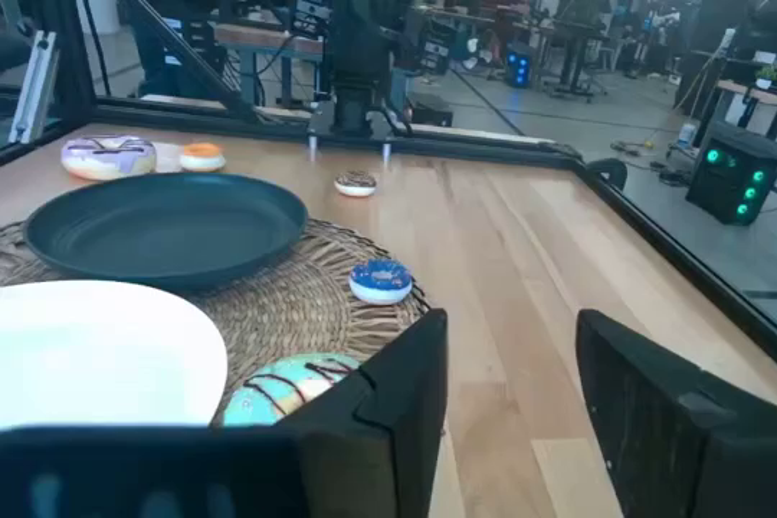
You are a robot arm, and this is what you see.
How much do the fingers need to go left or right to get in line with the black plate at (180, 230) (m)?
left by 0.247
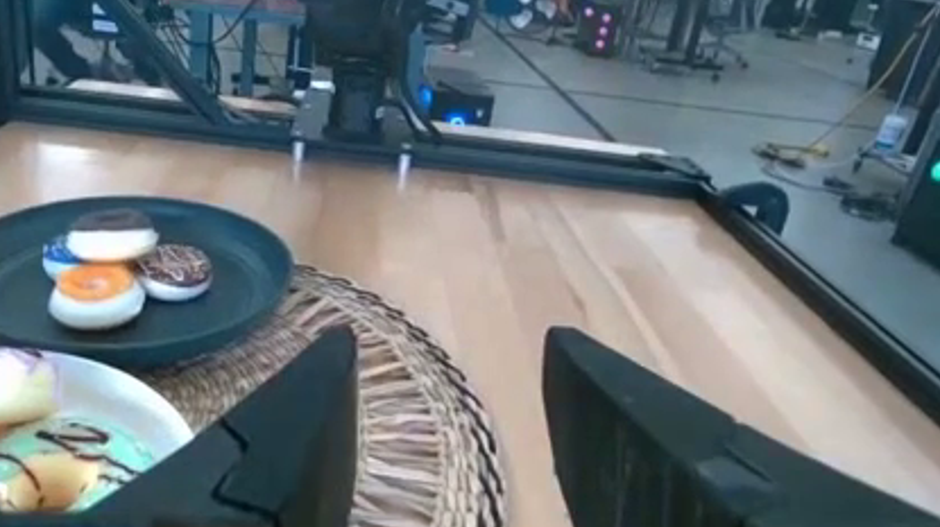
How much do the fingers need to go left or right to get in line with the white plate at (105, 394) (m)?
left by 0.126
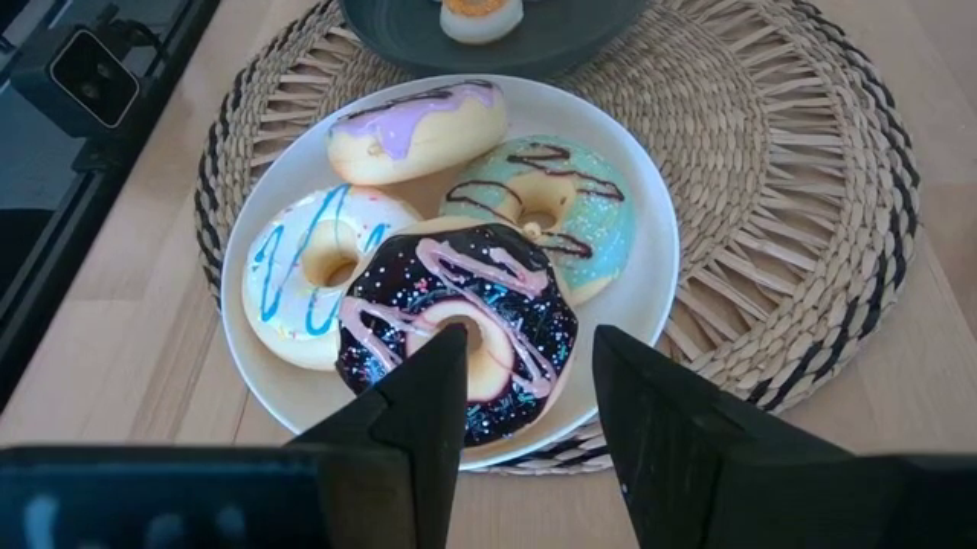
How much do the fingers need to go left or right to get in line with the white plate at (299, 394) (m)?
left by 0.079
